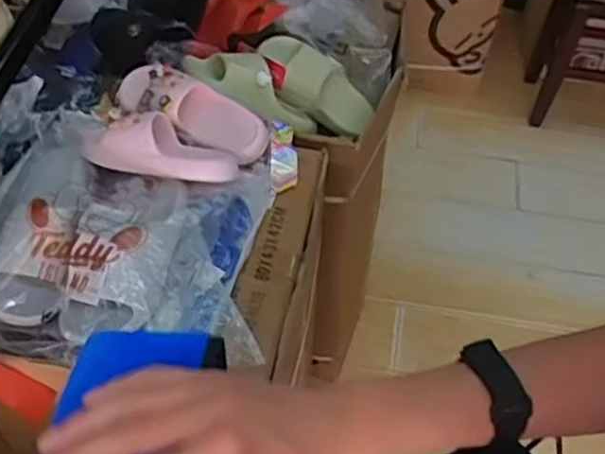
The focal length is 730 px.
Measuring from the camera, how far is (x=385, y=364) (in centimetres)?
180.2

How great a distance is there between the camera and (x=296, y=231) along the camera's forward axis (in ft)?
3.51

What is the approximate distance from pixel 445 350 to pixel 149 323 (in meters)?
1.13

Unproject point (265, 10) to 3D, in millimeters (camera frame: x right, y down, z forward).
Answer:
(-66, -379, 1282)

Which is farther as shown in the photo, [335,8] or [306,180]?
[335,8]

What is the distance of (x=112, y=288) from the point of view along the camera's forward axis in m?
0.85

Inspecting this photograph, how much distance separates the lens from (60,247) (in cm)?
86.3

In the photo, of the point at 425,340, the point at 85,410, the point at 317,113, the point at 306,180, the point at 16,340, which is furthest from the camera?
the point at 425,340

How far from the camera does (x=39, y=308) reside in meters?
0.86

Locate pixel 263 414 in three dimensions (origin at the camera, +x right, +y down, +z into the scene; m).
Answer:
(-0.022, 0.104, 0.398)

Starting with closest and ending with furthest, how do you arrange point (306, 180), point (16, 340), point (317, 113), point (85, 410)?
1. point (85, 410)
2. point (16, 340)
3. point (306, 180)
4. point (317, 113)

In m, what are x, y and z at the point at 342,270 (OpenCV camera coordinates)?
(0.088, 0.094, 1.583)

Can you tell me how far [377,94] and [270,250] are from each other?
0.40 metres

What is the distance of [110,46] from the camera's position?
1.26 m

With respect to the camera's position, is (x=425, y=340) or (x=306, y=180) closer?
(x=306, y=180)

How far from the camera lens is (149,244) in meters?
0.87

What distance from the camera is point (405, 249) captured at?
2.01 metres

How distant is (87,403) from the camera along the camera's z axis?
40.6 cm

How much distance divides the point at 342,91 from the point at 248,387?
3.008 feet

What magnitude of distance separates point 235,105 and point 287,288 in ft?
0.94

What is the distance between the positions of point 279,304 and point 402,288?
3.349 ft

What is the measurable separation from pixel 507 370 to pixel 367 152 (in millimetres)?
766

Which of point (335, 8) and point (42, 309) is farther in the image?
point (335, 8)
